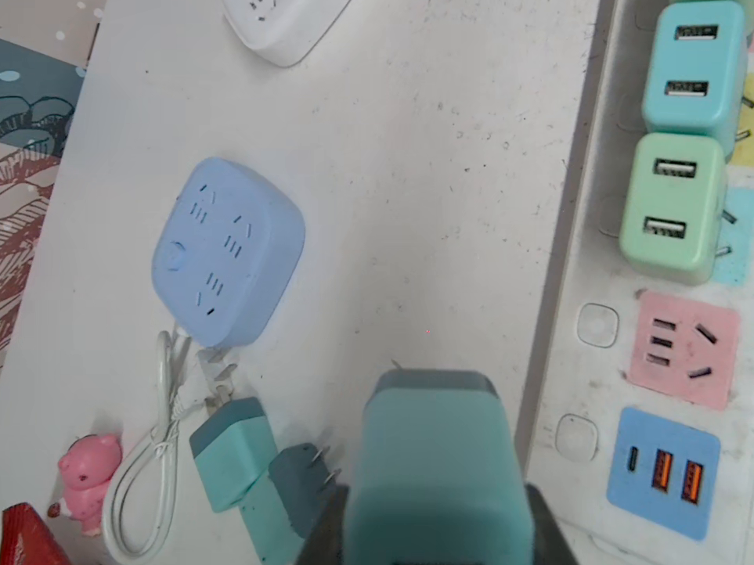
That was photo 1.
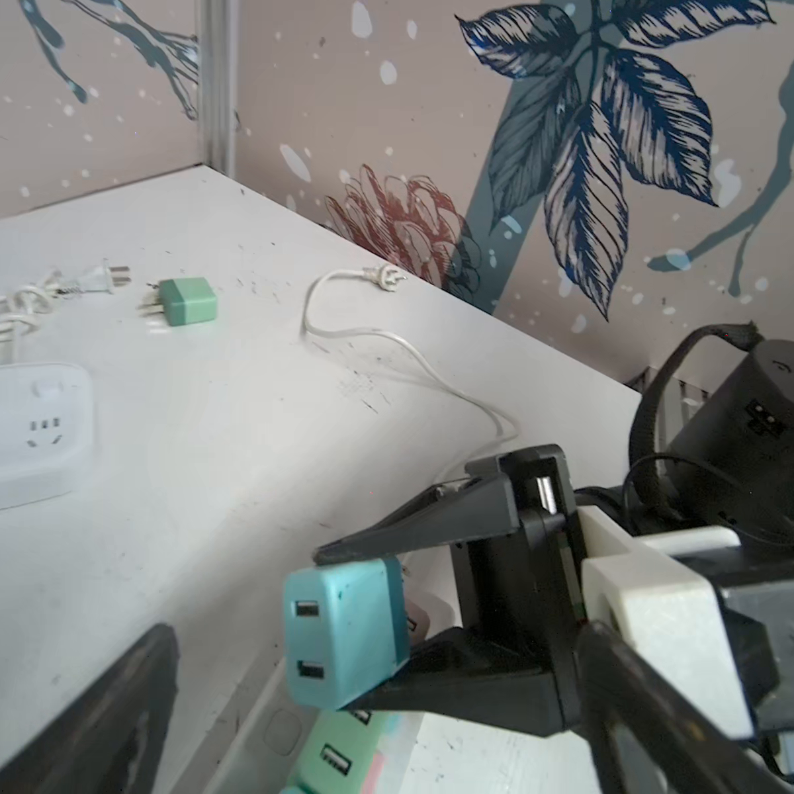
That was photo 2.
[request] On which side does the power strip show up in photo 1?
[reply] right
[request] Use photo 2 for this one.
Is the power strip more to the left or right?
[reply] left
